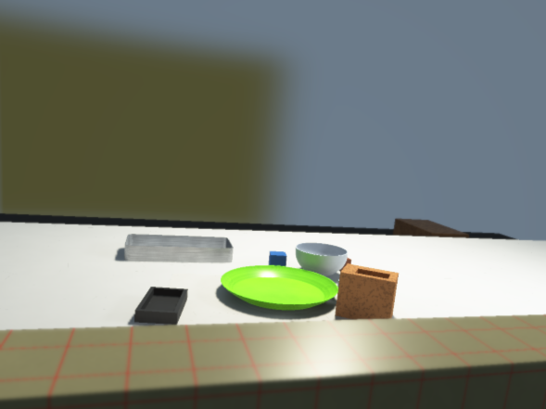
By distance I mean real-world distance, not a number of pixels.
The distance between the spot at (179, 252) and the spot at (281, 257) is 16.6 cm.
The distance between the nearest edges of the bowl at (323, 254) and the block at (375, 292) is 9.1 cm.
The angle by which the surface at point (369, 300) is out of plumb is 0 degrees.
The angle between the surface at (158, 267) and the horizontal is 0 degrees.
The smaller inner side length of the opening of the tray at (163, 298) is 3.7 cm.
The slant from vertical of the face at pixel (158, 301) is 90 degrees.
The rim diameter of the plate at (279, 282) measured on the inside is 16.2 cm.
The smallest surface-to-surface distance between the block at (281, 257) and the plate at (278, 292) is 2.7 cm.
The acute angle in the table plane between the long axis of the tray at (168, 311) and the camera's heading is 3 degrees.
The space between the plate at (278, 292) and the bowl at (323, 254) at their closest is 1.1 cm.
